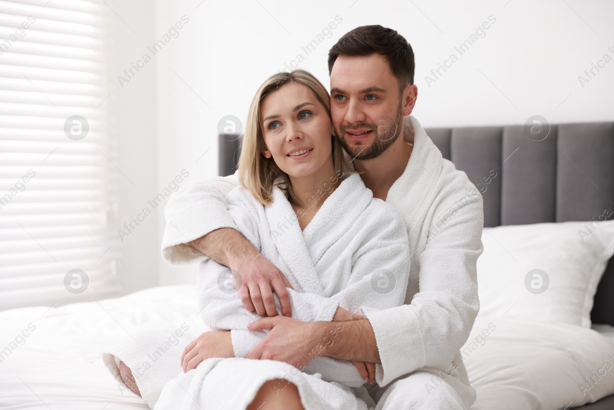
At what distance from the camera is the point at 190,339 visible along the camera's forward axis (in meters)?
1.31

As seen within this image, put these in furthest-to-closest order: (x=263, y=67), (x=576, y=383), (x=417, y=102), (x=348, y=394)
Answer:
(x=263, y=67), (x=417, y=102), (x=576, y=383), (x=348, y=394)

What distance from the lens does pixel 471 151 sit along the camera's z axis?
2340 millimetres

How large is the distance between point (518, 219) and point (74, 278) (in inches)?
109

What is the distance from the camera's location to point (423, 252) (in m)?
1.34

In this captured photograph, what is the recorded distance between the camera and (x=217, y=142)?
3521 mm

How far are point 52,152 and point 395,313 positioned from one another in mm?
2849

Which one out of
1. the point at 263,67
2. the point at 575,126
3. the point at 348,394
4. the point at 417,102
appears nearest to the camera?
the point at 348,394

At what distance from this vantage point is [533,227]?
208cm

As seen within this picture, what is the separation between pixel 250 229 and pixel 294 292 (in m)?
0.24

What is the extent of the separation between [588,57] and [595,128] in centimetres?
30

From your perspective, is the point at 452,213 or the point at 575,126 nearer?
the point at 452,213

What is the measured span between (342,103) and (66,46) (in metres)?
2.60

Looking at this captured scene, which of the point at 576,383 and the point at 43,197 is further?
the point at 43,197

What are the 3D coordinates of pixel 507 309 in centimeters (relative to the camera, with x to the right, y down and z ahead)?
(76, 39, 196)

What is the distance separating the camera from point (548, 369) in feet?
5.00

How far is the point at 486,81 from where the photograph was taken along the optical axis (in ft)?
7.65

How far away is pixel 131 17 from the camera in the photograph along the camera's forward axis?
3670 millimetres

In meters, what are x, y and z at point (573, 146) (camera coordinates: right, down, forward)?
(1.05, -0.23, 2.04)

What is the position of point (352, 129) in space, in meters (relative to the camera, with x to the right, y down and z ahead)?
(0.13, -0.21, 1.46)

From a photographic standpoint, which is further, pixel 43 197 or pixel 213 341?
pixel 43 197

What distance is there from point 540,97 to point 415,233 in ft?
3.88

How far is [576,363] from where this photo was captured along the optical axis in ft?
5.20
